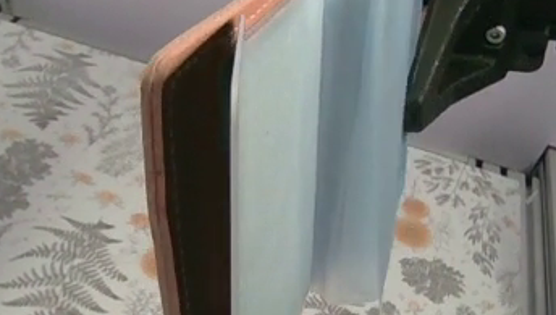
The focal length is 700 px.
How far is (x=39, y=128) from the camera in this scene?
0.712m

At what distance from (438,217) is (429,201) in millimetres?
24

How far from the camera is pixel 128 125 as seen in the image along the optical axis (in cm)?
74.6

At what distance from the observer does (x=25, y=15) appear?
93.5 centimetres

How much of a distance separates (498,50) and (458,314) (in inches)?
16.18

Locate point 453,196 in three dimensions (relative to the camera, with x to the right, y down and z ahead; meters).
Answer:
(0.186, 0.043, 0.765)

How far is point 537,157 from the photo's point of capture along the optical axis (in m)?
0.876

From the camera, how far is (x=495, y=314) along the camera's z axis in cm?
64.1

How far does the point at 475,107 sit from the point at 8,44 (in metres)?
0.559

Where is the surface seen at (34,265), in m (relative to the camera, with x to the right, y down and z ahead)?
(-0.205, 0.091, 0.569)

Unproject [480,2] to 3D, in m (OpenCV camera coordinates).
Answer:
(0.066, -0.051, 0.243)

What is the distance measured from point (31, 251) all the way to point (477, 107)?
54.4 cm

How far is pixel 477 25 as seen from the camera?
0.855 ft

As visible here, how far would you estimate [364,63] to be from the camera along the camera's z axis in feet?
0.572

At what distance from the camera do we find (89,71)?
811mm

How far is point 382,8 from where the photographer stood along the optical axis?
0.170 metres
